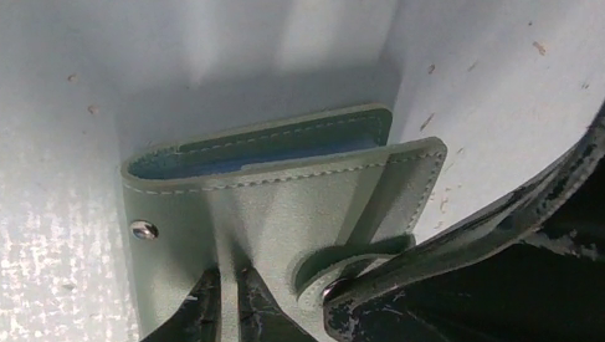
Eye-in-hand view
In the real scene, point [1, 73] and point [40, 46] are separated by 1 cm, point to point.
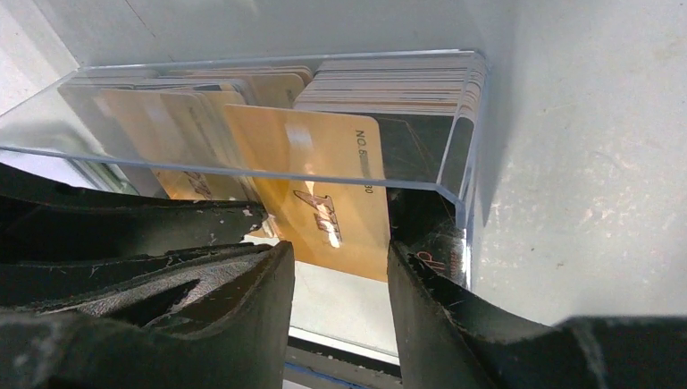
In the real scene, point [450, 150] and point [247, 376] are separated by 7 cm, point to point.
